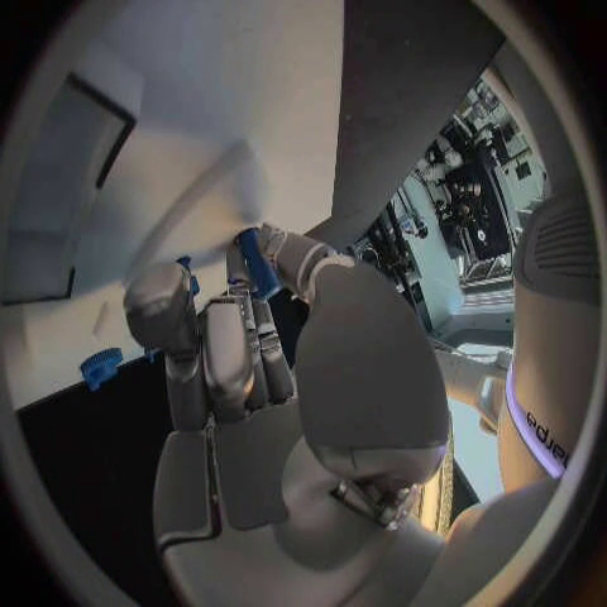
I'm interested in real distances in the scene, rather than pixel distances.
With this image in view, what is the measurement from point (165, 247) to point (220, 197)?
0.128ft

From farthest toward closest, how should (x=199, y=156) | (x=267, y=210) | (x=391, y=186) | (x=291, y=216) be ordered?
(x=391, y=186) → (x=291, y=216) → (x=267, y=210) → (x=199, y=156)

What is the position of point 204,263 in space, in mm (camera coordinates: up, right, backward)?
(25, -74, -121)

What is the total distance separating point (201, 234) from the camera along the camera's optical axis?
9.0cm

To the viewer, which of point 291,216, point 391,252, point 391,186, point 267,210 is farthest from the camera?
point 391,252

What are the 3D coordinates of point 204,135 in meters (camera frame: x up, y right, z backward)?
(0.050, -0.035, -0.046)

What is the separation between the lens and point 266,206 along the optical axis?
11.3cm

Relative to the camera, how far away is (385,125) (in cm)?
8.9

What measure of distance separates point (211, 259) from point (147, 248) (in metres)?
0.057

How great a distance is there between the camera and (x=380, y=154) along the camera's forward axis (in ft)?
0.413

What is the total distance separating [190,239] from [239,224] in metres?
0.035

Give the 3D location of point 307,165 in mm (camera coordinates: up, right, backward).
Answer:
(72, 6, -97)

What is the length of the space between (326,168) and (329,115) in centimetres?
4.5

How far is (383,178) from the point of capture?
184 mm

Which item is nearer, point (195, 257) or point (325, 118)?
point (325, 118)

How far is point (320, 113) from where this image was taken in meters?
0.063

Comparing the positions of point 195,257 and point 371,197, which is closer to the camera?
point 195,257

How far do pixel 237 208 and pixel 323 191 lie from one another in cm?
8.4

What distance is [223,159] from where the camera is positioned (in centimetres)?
6.1

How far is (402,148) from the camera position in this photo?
0.425ft

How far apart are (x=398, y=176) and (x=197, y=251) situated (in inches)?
10.55

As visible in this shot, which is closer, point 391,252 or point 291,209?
point 291,209

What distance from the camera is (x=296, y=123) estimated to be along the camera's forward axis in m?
0.063
